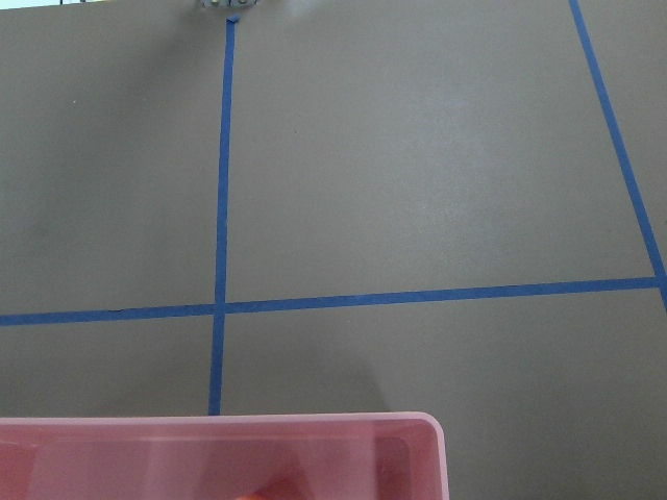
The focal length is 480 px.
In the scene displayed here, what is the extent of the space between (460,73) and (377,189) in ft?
0.556

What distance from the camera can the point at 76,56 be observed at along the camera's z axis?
1.850 feet

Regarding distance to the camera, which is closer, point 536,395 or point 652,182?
point 536,395

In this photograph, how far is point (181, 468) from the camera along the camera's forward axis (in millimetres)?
389

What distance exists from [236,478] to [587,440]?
28.4cm

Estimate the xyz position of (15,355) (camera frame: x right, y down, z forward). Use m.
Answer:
(-0.289, 0.098, 0.435)

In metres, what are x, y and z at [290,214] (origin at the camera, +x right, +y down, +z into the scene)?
(-0.043, -0.034, 0.473)

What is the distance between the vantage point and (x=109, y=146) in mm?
514

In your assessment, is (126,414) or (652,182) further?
(652,182)

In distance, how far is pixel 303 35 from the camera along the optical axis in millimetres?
557

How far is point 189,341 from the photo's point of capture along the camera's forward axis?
0.432 metres

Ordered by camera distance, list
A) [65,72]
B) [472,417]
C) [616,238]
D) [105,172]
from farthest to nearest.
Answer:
[65,72], [105,172], [616,238], [472,417]

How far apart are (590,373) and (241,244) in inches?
12.98

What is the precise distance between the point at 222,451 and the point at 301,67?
0.402m

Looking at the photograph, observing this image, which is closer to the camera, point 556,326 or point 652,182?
point 556,326

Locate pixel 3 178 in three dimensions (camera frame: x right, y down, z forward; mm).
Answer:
(-349, -74, 506)

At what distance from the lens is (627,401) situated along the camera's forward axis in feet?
1.295

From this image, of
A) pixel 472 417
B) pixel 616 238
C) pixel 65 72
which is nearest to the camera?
pixel 472 417

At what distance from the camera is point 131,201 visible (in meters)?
0.488

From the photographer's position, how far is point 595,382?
401 millimetres

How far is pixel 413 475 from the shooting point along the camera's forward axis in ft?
1.232

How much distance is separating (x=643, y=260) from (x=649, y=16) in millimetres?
304

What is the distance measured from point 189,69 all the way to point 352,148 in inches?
8.51
